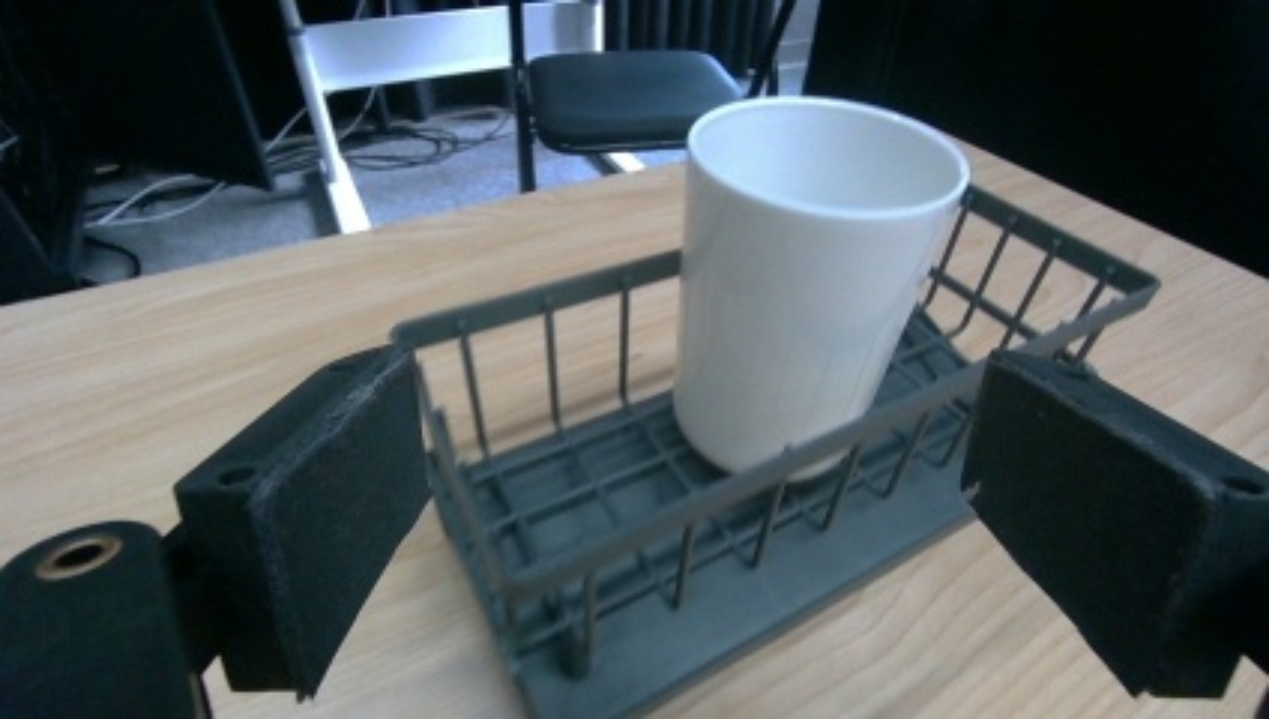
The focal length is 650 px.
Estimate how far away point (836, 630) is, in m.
0.226
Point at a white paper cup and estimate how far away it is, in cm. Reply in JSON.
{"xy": [827, 181], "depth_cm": 20.2}
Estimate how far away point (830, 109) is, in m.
0.193
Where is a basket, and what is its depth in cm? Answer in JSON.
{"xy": [641, 615], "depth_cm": 20.8}
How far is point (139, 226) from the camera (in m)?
1.543
